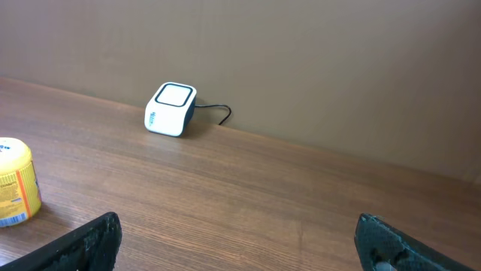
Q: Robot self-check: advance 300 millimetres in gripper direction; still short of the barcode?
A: no
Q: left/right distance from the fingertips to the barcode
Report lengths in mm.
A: 255 millimetres left
